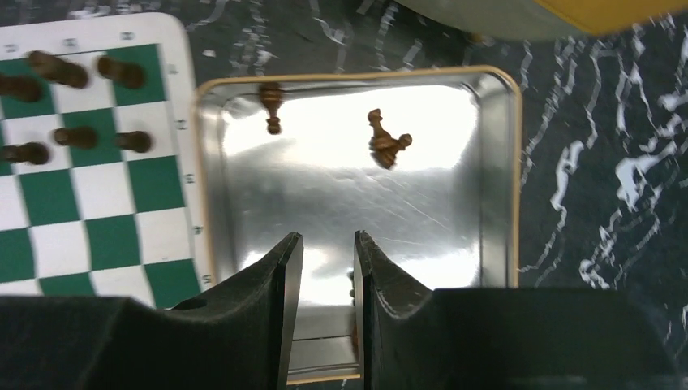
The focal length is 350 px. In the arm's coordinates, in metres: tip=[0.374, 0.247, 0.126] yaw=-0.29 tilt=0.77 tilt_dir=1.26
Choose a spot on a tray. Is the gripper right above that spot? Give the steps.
Tray: at (297, 180)
Going straight down, the gripper lands at: (328, 208)
Gap right in the image ≈ -0.022 m
Gap up in the image ≈ 0.021 m
Image right, in the arm's axes = (cos(yaw), sin(yaw)) = (cos(-0.29), sin(-0.29)) = (0.958, -0.286)
Image up, in the arm's axes = (-sin(yaw), cos(yaw)) = (0.286, 0.958)
Move = gap right × image right + gap up × image up = -0.022 × (0.958, -0.286) + 0.021 × (0.286, 0.958) = (-0.015, 0.026) m
New position = tip + move = (0.374, 0.247) + (-0.015, 0.026) = (0.359, 0.273) m
Length of the move = √((-0.015)² + 0.026²) = 0.030 m
Lined up (within 0.02 m)? 0.030 ≥ 0.02, so no
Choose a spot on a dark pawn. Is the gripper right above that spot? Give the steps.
Dark pawn: at (79, 137)
Going straight down, the gripper lands at: (328, 208)
Gap right in the image ≈ -0.162 m
Gap up in the image ≈ 0.050 m
Image right, in the arm's axes = (cos(yaw), sin(yaw)) = (cos(-0.29), sin(-0.29)) = (0.958, -0.286)
Image up, in the arm's axes = (-sin(yaw), cos(yaw)) = (0.286, 0.958)
Move = gap right × image right + gap up × image up = -0.162 × (0.958, -0.286) + 0.050 × (0.286, 0.958) = (-0.141, 0.094) m
New position = tip + move = (0.374, 0.247) + (-0.141, 0.094) = (0.233, 0.341) m
Length of the move = √((-0.141)² + 0.094²) = 0.169 m
Lined up (within 0.02 m)? 0.169 ≥ 0.02, so no
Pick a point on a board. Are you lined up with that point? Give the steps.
Board: at (101, 209)
Going straight down, the gripper lands at: (328, 208)
Gap right in the image ≈ -0.159 m
Gap up in the image ≈ 0.002 m
Image right, in the arm's axes = (cos(yaw), sin(yaw)) = (cos(-0.29), sin(-0.29)) = (0.958, -0.286)
Image up, in the arm's axes = (-sin(yaw), cos(yaw)) = (0.286, 0.958)
Move = gap right × image right + gap up × image up = -0.159 × (0.958, -0.286) + 0.002 × (0.286, 0.958) = (-0.152, 0.047) m
New position = tip + move = (0.374, 0.247) + (-0.152, 0.047) = (0.222, 0.294) m
Length of the move = √((-0.152)² + 0.047²) = 0.159 m
Lined up (within 0.02 m)? 0.159 ≥ 0.02, so no
